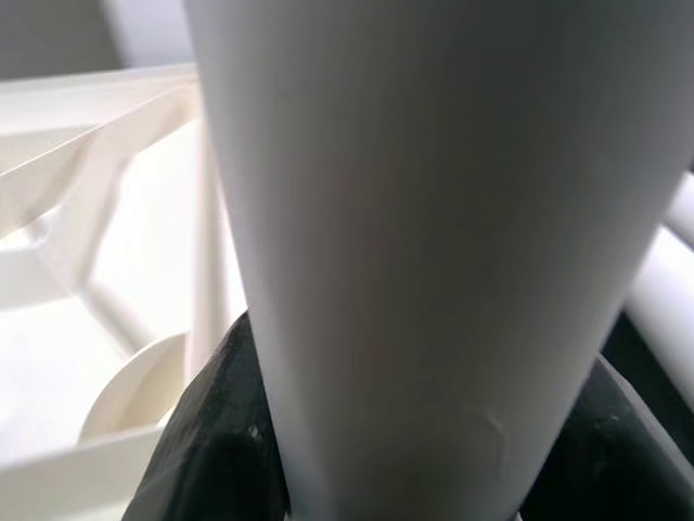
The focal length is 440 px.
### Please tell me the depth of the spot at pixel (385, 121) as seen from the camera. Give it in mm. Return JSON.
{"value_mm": 43}

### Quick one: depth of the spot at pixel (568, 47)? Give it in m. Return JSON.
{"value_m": 0.040}

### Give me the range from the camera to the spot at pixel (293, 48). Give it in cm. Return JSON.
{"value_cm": 4.4}

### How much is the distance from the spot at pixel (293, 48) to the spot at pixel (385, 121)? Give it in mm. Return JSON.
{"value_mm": 12}

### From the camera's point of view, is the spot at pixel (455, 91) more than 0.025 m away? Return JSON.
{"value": true}

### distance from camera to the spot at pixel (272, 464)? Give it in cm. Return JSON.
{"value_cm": 6.0}

